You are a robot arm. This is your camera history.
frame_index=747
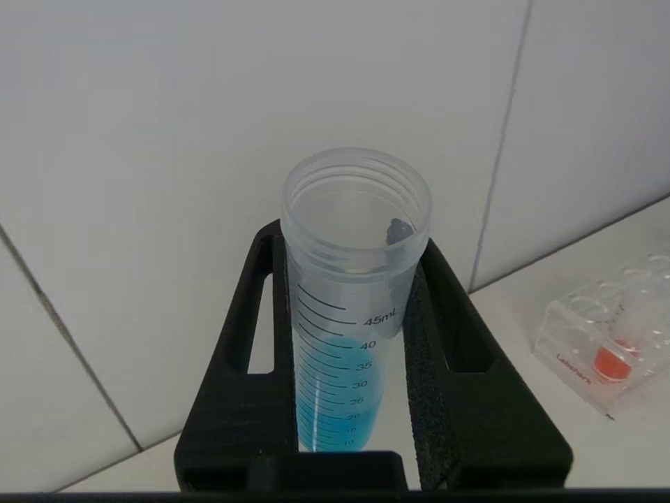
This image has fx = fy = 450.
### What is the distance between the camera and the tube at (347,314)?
Roughly 10.9 centimetres

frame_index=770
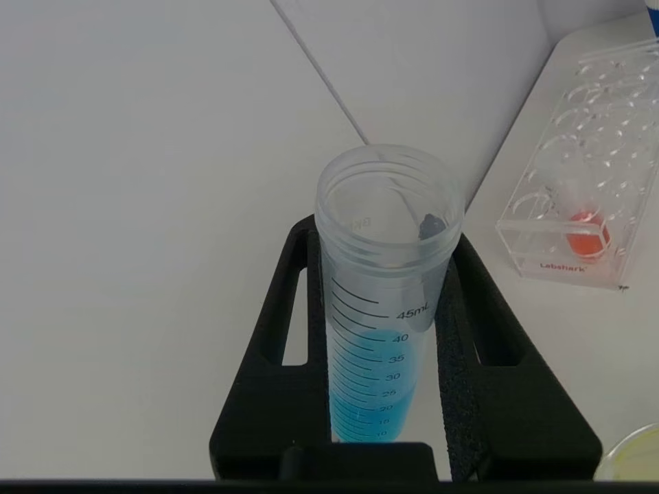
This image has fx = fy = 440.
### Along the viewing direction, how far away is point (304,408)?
Roughly 7.1 centimetres

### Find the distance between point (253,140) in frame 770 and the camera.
Roughly 34.3 centimetres

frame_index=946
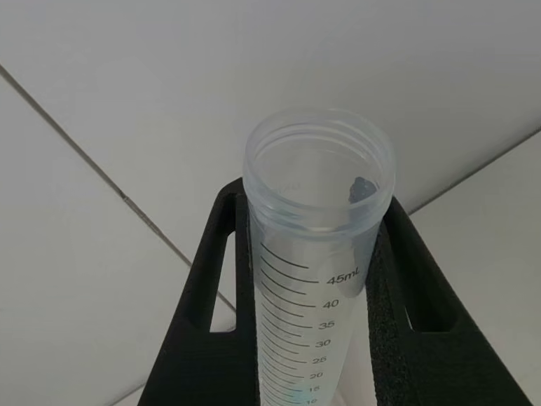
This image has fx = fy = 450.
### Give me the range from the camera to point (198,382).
Roughly 7.0 centimetres

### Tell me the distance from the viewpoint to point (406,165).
Roughly 44.2 centimetres

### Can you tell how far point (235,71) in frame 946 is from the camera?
Roughly 32.0 centimetres

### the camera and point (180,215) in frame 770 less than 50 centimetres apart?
Yep

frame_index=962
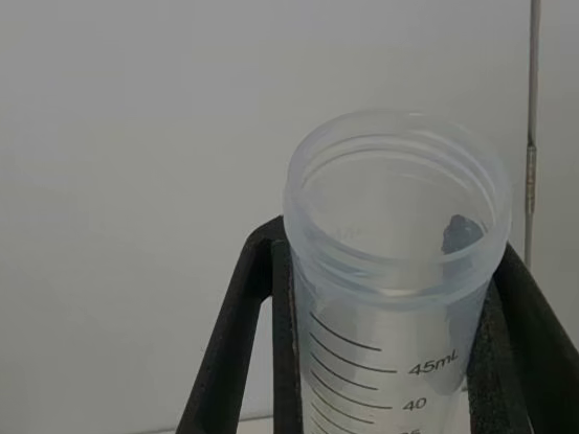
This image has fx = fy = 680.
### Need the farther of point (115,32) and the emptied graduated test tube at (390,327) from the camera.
Point (115,32)

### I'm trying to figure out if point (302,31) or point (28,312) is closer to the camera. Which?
Point (302,31)

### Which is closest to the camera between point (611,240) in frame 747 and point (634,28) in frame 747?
Point (634,28) in frame 747

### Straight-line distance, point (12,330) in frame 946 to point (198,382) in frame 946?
Roughly 37.2 centimetres

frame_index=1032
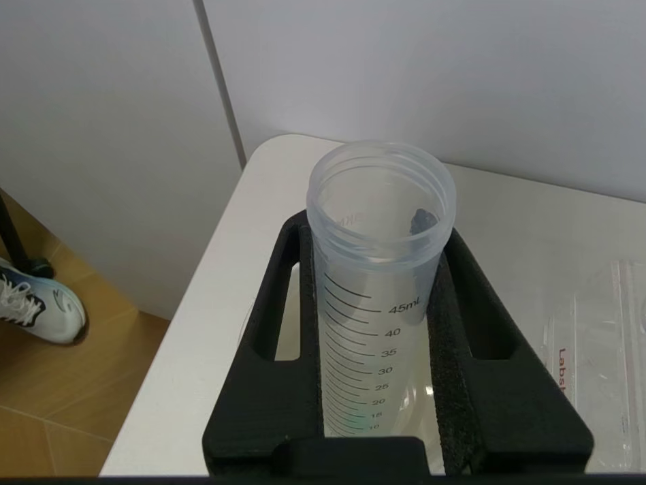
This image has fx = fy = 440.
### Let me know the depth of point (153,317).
Roughly 104.6 centimetres

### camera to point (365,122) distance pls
Roughly 29.4 centimetres

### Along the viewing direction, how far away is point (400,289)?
Roughly 10.4 centimetres

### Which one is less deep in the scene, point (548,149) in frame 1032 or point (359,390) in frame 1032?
Point (359,390) in frame 1032

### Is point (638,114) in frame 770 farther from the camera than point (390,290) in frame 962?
Yep

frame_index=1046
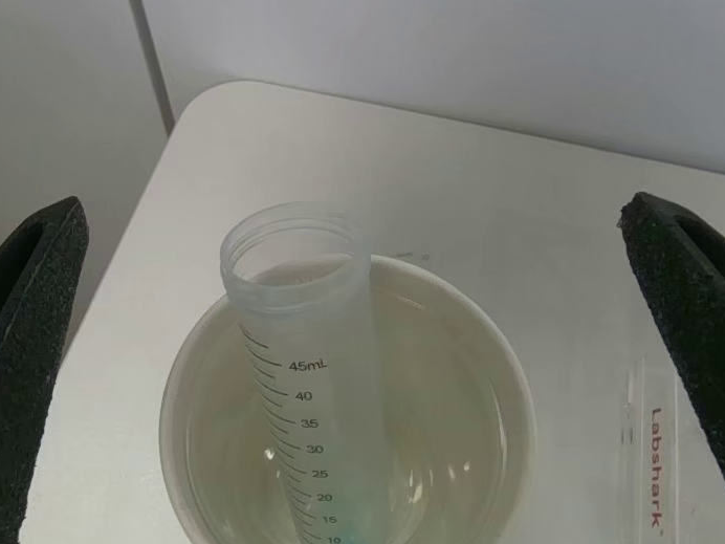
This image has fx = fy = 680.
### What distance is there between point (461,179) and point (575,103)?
Roughly 5.7 centimetres

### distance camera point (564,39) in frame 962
Roughly 30.1 centimetres

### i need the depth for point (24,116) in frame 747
Roughly 22.5 centimetres

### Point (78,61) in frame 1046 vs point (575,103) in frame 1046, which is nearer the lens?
Point (575,103) in frame 1046

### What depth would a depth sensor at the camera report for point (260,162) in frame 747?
Roughly 31.7 centimetres

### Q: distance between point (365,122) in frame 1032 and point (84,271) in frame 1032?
Roughly 104.6 centimetres

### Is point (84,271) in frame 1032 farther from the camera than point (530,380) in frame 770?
Yep

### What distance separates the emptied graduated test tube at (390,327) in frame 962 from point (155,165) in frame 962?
Roughly 25.9 centimetres

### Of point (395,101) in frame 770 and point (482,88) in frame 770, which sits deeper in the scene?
Point (482,88) in frame 770

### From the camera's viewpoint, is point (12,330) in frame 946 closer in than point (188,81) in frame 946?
Nope

